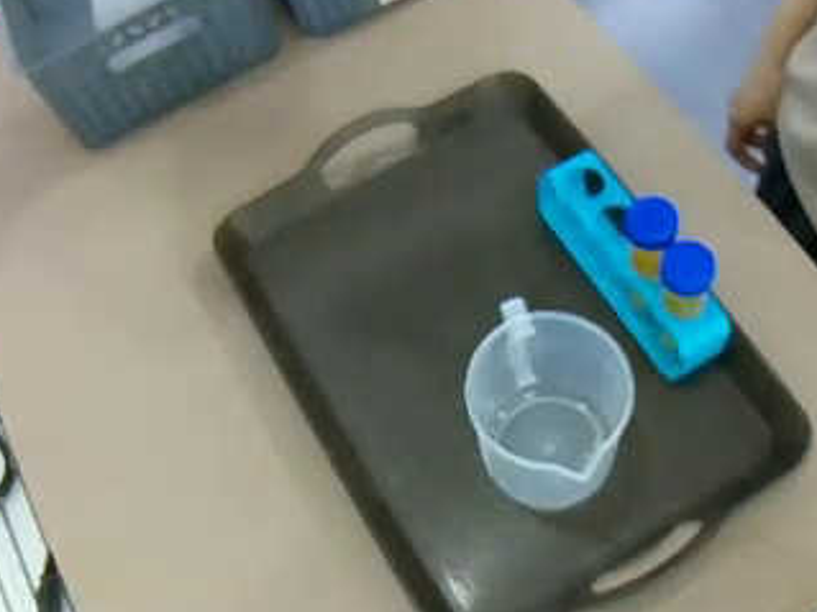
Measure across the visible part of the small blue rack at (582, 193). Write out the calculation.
Real size ≈ 17.4 cm
Edge pixels: (559, 165), (707, 361)
Apparent size = √((707 - 559)² + (361 - 165)²) = 246 px
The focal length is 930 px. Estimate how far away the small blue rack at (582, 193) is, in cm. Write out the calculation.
Depth = focal length · real size / apparent size = 930 · 17.4 / 246 = 65.8 cm
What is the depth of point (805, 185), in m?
0.73
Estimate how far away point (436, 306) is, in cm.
67.2
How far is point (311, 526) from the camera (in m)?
0.62
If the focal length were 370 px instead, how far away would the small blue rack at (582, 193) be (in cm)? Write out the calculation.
Depth = focal length · real size / apparent size = 370 · 17.4 / 246 = 26.2 cm
